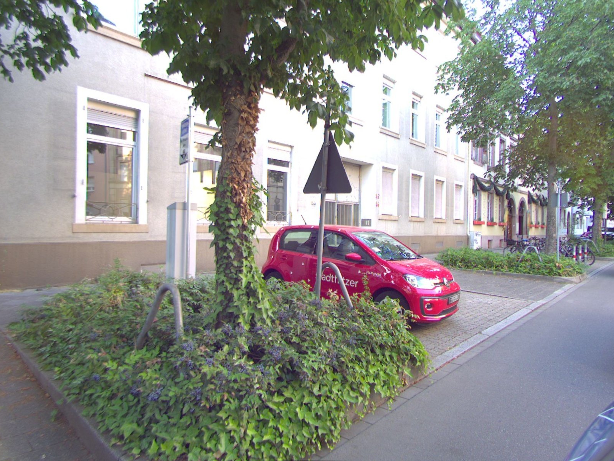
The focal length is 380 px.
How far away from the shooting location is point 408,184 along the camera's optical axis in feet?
56.2

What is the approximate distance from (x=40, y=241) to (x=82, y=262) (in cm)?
82

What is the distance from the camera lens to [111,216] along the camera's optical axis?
26.9 ft

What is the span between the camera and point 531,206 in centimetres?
3250

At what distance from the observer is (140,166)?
27.8ft

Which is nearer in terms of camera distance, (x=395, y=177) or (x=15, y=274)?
(x=15, y=274)

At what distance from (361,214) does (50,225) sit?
1093 cm

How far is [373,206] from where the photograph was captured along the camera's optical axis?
15.2 metres

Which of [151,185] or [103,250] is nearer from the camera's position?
[103,250]

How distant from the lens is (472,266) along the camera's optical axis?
43.3 feet

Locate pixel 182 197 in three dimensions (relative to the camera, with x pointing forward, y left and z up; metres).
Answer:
(35.15, 11.52, 2.97)

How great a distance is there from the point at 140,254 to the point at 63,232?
1543mm

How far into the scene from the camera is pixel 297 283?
22.0 ft

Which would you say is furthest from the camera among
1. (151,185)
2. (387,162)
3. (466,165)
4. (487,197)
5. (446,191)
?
(487,197)

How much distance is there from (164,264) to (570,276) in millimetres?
11098

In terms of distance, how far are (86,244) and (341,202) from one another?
9.18 m

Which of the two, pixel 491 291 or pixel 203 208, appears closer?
pixel 491 291

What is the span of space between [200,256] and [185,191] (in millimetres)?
27296

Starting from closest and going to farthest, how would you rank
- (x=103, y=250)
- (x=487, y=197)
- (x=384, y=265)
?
(x=384, y=265) < (x=103, y=250) < (x=487, y=197)

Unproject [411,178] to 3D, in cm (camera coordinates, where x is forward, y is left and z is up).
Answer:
(1728, -475, 226)

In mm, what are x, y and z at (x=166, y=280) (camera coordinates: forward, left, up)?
(5753, 2126, -720)

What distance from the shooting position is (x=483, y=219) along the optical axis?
2346cm

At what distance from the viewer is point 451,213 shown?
20.5 meters
